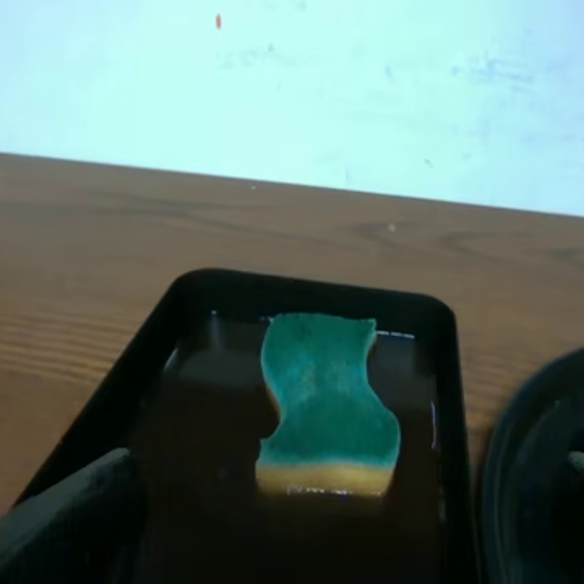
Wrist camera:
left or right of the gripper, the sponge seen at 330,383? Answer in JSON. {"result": "left"}
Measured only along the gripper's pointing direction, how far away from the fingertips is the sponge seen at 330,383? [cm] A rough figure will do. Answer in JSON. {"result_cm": 17}
